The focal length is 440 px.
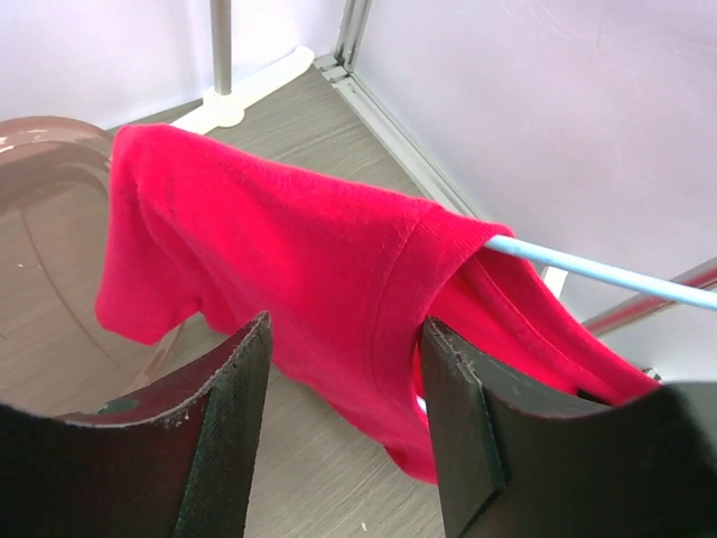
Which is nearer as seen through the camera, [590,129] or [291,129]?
[590,129]

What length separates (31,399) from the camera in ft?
1.47

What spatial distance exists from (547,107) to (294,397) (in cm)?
48.9

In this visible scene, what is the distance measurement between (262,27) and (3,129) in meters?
0.37

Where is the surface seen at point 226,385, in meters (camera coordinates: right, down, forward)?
(-0.028, 0.024, 0.094)

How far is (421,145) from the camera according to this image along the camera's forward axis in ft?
2.58

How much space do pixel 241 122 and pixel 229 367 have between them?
2.080 feet

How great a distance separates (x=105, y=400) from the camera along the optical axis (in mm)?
462

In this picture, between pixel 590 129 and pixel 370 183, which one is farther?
pixel 370 183

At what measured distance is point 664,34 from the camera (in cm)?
43.9

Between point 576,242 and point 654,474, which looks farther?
point 576,242

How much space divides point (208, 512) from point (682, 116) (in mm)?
570

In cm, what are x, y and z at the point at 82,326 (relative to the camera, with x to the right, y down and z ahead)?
(-31.1, 6.2, 48.9)

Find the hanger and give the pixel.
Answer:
(605, 272)

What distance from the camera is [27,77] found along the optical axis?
1.621ft

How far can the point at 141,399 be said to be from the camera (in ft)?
0.26

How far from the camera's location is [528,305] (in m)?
0.14

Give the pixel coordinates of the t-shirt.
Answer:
(303, 257)

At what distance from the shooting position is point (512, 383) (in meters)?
0.09
